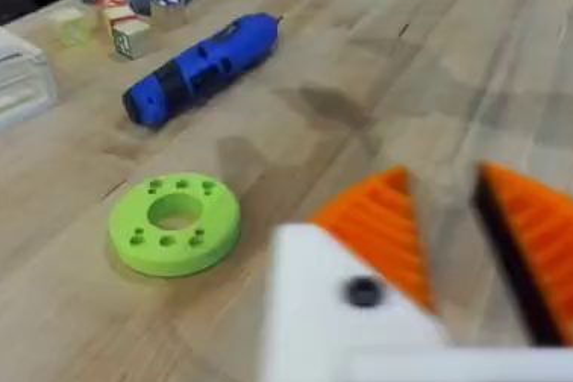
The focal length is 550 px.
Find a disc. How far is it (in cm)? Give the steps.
Pixel: (173, 220)
Opposite edges: (109, 225), (238, 225)
Size in pixels = 238 − 109 = 129 px
True size ≈ 8.6 cm
Distance from the camera = focal length × true size / size in pixels = 550 × 8.6 / 129 = 36.7 cm
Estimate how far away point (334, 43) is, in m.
0.64
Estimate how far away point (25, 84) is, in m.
0.50
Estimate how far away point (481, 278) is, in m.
0.37
